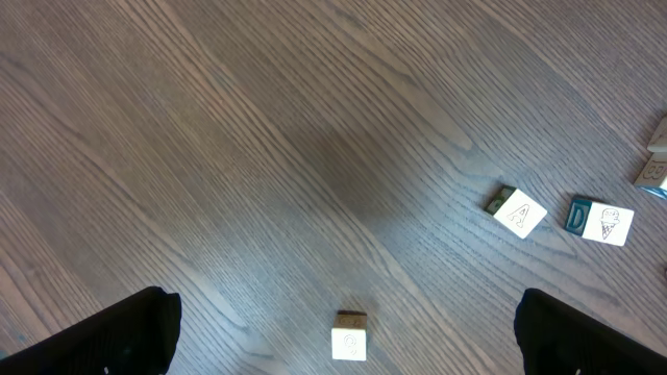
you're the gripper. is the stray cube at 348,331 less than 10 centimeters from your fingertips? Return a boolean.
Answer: False
